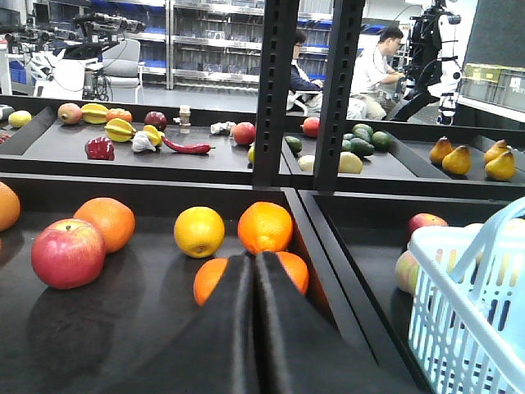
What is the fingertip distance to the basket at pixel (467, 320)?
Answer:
30.2cm
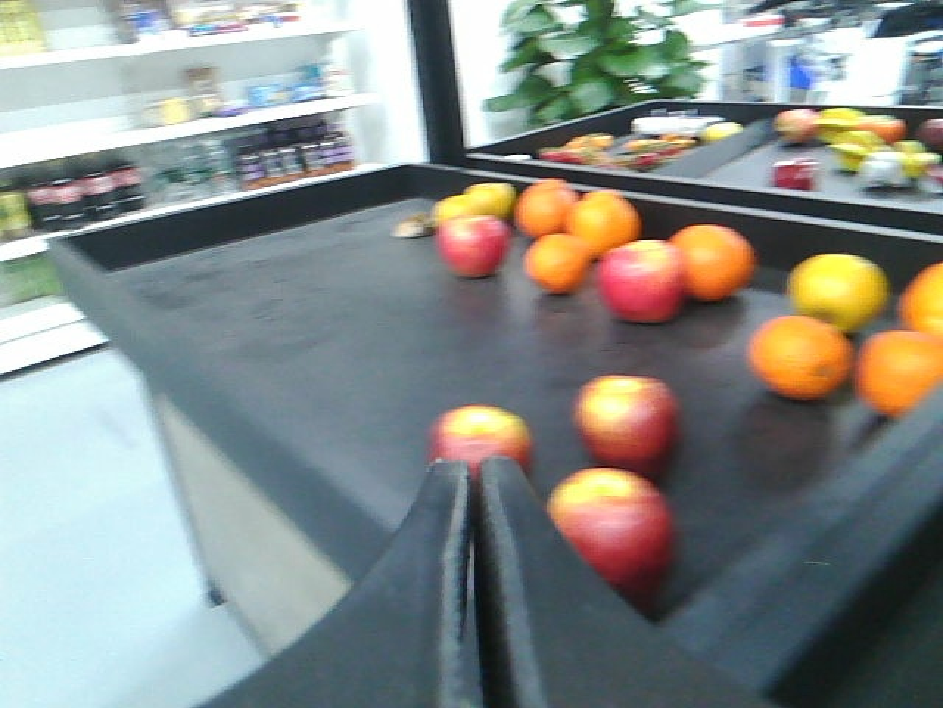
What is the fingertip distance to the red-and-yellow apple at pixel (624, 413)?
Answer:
42.2cm
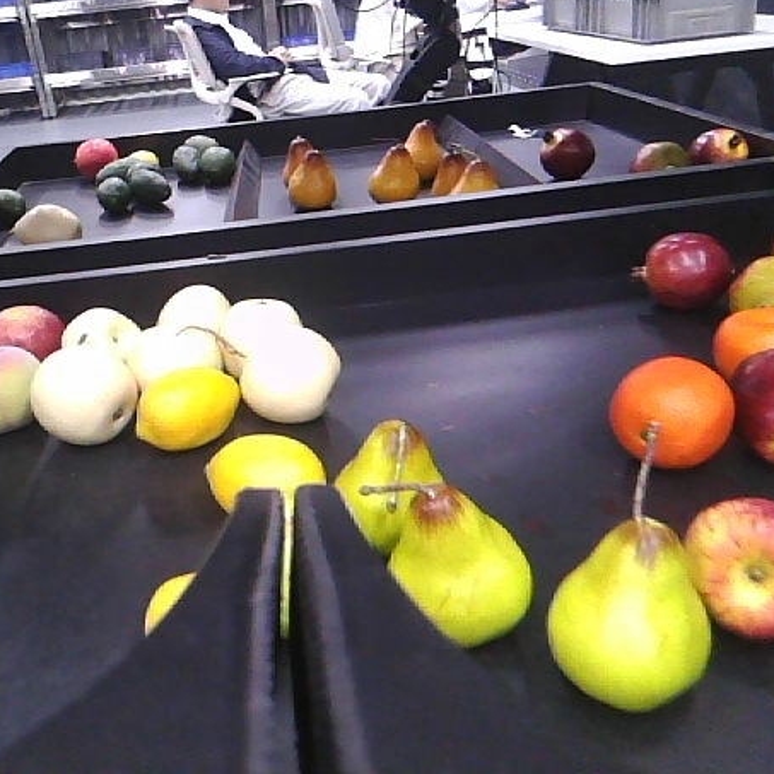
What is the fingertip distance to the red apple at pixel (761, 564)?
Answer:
39.3cm
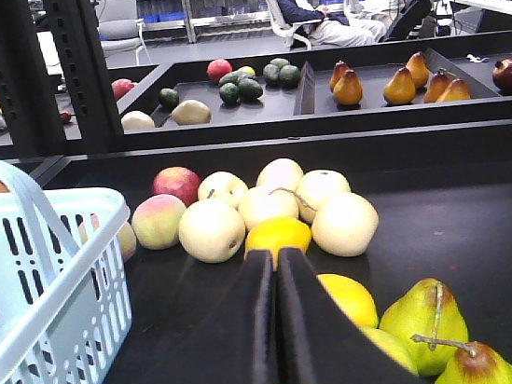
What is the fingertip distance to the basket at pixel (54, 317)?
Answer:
29.0cm
